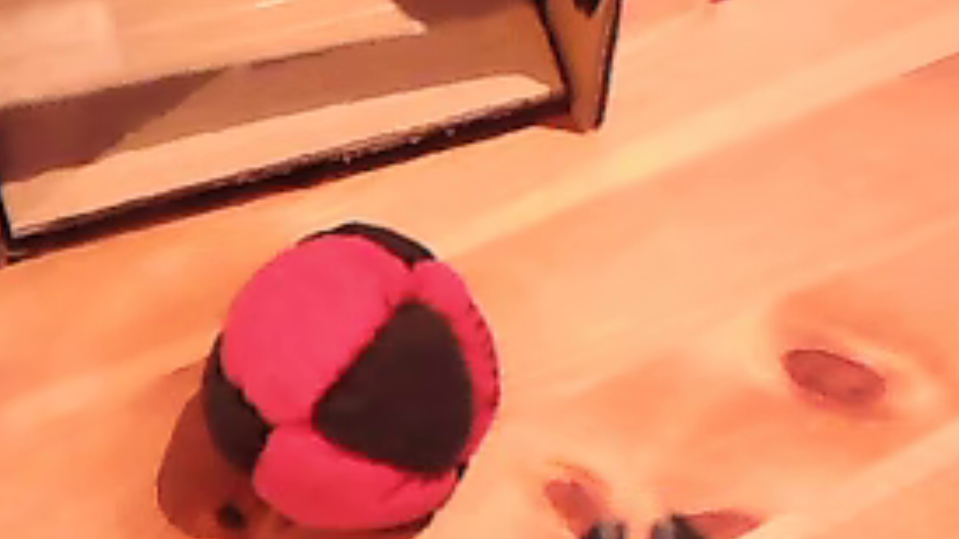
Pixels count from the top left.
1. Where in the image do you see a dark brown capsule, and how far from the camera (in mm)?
No dark brown capsule visible.
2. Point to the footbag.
(358,386)
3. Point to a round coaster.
Can't see any round coaster.
